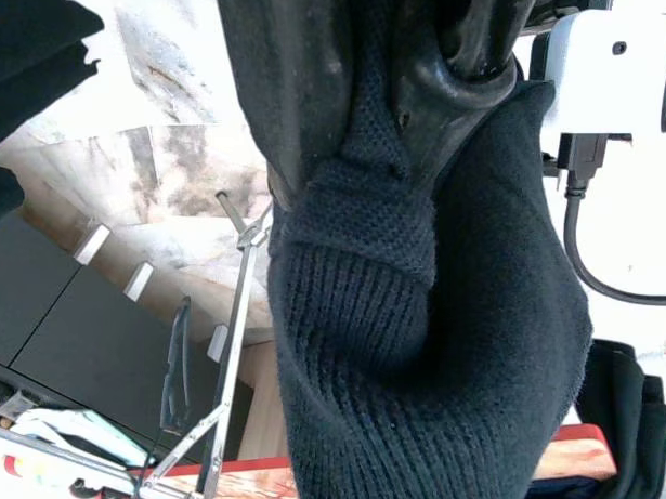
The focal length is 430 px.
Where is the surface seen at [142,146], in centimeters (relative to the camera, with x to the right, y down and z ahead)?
(-49.5, -26.6, 112.1)

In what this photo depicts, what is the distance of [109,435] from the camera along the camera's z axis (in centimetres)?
105.9

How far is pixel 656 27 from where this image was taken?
6.97 inches

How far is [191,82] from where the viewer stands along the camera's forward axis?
3.289 feet

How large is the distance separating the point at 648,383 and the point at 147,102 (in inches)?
46.02

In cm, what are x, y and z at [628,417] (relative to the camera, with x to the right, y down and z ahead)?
(44.2, 25.1, 63.5)

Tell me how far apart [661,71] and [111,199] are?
4.372ft

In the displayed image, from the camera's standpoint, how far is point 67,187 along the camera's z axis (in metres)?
1.24

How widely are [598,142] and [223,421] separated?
2.551 ft

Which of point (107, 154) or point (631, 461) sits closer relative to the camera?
point (631, 461)

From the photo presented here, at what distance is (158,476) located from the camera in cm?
71.7

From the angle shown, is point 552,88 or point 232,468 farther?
point 232,468

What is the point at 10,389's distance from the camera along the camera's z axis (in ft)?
3.26

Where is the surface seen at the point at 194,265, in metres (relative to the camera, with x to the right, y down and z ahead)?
(-0.459, 0.055, 1.424)

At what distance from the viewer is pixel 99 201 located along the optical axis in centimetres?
126.9

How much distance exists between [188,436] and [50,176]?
89.3 centimetres

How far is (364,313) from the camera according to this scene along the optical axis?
0.06 meters

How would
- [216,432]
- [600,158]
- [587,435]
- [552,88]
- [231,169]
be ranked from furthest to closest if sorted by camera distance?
[231,169] → [216,432] → [587,435] → [600,158] → [552,88]

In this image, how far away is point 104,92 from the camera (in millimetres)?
1040

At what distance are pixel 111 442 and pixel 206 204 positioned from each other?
26.16 inches

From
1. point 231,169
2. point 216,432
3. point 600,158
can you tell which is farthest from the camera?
point 231,169

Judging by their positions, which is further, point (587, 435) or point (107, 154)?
point (107, 154)

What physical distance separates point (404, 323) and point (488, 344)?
0.057 ft
